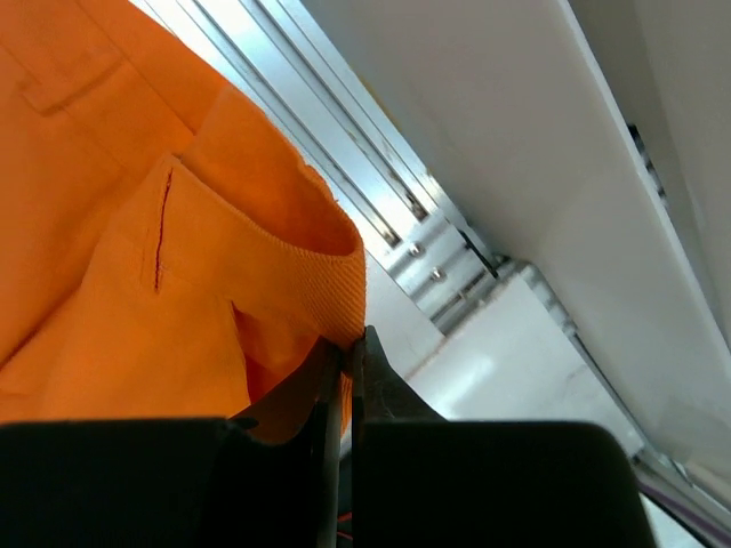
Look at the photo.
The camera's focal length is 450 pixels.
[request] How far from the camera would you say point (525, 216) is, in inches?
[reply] around 12.6 inches
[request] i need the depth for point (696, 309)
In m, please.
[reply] around 0.272 meters
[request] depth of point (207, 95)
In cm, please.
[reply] around 25.2 centimeters
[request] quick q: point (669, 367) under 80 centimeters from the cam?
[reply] yes
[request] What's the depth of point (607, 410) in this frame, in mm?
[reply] around 458 millimeters
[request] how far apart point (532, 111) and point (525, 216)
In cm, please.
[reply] around 10.0 centimeters
